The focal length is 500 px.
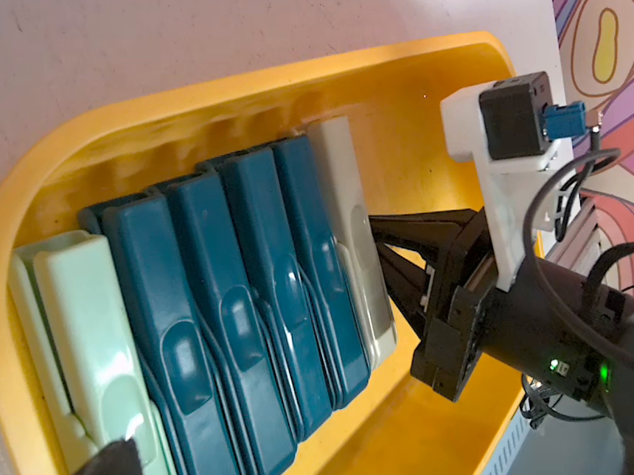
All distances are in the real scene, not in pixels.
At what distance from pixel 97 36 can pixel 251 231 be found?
100 mm

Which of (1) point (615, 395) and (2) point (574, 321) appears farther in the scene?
(2) point (574, 321)

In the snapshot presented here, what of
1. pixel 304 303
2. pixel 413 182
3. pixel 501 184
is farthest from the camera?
pixel 413 182

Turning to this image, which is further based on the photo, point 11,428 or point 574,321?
point 574,321

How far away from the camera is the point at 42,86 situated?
201 mm

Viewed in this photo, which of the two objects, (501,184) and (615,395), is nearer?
(615,395)

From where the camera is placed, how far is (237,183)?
22.4 cm

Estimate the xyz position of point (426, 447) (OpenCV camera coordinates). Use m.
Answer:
(0.073, 0.125, 0.325)

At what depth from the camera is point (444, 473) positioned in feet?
1.00

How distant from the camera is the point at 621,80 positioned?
2.070 ft

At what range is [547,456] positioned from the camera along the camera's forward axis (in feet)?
1.87

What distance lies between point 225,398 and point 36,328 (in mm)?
78

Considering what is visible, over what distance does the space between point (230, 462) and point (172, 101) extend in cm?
14.5

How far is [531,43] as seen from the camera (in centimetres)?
54.3

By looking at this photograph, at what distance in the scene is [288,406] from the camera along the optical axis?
9.73 inches

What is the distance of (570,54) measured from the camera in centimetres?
66.1

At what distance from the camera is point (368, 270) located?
0.28 metres

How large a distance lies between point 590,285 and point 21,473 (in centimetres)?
22.4

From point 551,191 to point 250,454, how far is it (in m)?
0.18

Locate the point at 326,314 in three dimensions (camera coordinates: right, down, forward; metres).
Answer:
(0.007, 0.036, 0.261)

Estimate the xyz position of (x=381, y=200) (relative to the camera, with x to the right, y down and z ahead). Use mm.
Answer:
(47, -25, 343)

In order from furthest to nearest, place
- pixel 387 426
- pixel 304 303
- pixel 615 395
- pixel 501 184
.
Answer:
pixel 387 426 → pixel 304 303 → pixel 501 184 → pixel 615 395
